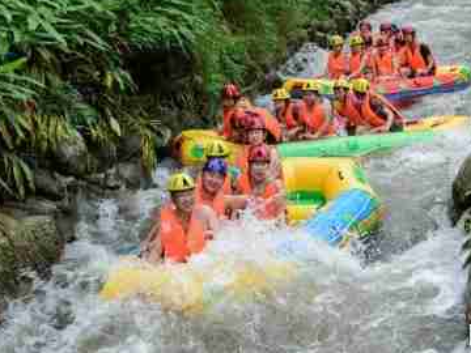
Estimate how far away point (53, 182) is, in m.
6.26
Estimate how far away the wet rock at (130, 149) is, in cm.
769.5
